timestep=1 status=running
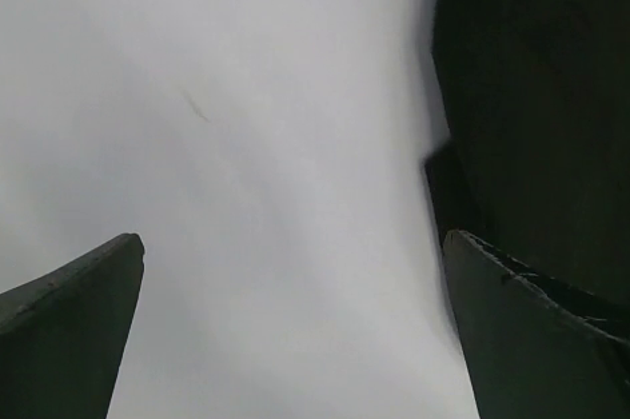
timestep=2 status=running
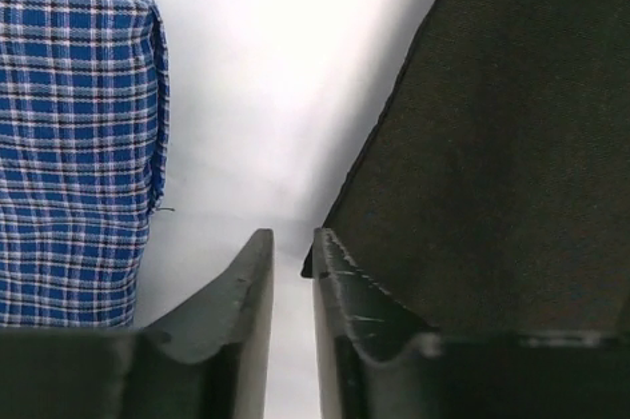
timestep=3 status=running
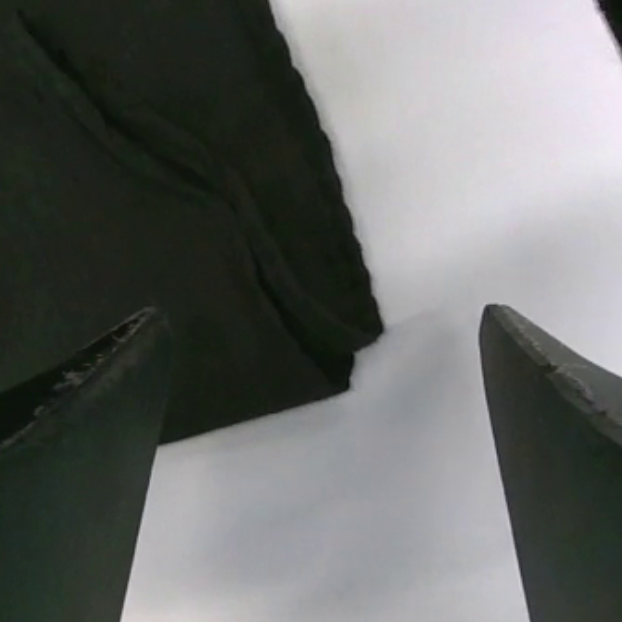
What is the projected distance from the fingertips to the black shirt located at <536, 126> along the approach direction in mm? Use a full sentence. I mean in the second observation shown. For the fingertips to be even with the black shirt located at <536, 126>, the arm must advance 13 mm.
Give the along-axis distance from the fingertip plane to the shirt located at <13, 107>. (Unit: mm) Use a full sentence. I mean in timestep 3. Projected onto the approach axis, the distance from the fingertips to the shirt located at <13, 107> comes to 49 mm.
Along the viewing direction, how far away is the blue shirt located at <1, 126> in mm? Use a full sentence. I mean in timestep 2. The camera sees the blue shirt located at <1, 126> at a depth of 128 mm.
